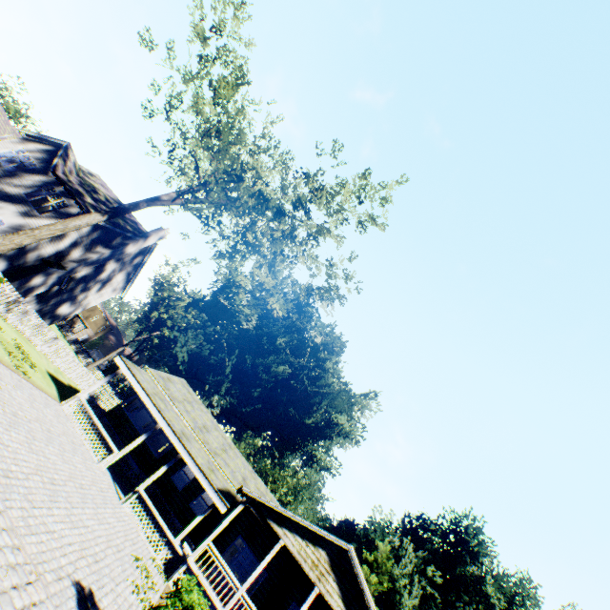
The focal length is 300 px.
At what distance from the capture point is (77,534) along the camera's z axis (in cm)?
823

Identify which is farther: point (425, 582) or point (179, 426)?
point (425, 582)

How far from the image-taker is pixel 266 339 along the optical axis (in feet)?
162

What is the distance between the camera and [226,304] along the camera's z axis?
46500 millimetres

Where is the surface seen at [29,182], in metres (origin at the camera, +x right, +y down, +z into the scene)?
(-20.41, -9.06, 22.56)

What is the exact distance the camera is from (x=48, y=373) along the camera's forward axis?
1802cm

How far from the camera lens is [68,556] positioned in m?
7.07

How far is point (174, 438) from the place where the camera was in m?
16.0

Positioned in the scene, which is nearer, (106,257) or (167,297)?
(106,257)

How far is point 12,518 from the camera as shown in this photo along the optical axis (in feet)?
19.9

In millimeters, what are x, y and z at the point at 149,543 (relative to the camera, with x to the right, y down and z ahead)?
(-7141, 10941, 13977)

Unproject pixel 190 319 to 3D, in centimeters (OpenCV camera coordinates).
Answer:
(-1740, 224, 4622)

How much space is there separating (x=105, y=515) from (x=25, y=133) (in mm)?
29420

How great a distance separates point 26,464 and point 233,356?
127 feet

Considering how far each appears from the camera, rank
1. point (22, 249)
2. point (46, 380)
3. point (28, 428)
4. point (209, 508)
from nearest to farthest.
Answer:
point (28, 428)
point (209, 508)
point (46, 380)
point (22, 249)

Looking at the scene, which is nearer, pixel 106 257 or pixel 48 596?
pixel 48 596

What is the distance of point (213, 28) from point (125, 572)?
1021 inches

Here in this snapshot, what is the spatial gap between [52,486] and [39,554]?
3.19m

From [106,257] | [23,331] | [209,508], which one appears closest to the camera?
[209,508]

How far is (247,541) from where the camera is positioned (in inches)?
692

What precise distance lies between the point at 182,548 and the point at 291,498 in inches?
2445

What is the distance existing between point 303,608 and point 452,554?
140 ft

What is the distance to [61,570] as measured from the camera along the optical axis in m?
6.46
